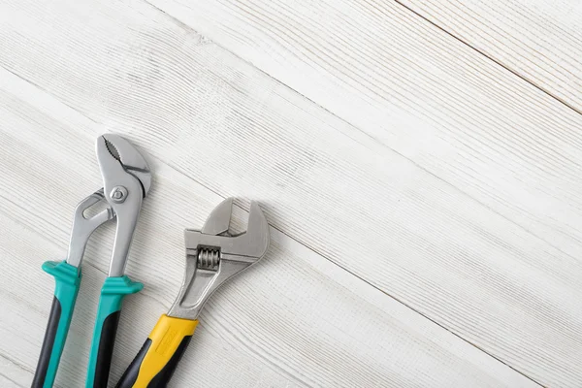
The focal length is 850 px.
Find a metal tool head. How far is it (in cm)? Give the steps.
Position in the image: (122, 191)
Edge pixels: (119, 136), (122, 274)
Size in the image = √((122 − 119)² + (274 − 136)²) = 138 px
Physical size ≈ 10.2 cm
Depth = focal length × physical size / size in the image = 850 × 10.2 / 138 = 62.8 cm
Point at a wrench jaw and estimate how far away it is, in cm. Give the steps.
Position in the image: (218, 256)
Edge pixels: (171, 315), (258, 206)
Size in the image = √((258 − 171)² + (315 − 206)²) = 139 px
Physical size ≈ 10.5 cm
Depth = focal length × physical size / size in the image = 850 × 10.5 / 139 = 64.2 cm
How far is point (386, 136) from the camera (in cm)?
65.0
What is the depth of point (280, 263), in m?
0.656
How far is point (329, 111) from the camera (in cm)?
64.7
